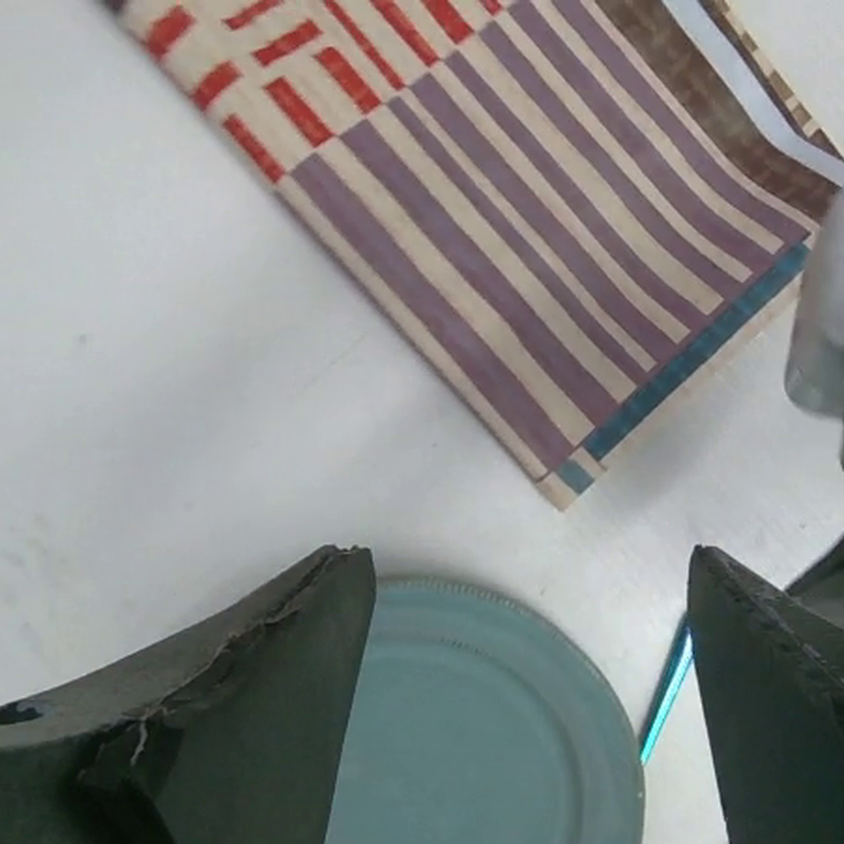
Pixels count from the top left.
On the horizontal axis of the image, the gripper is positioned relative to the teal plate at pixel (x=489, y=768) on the right.
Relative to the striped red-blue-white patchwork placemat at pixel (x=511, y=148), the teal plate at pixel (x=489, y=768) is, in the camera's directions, 1 centimeter left, 28 centimeters down and 3 centimeters forward.
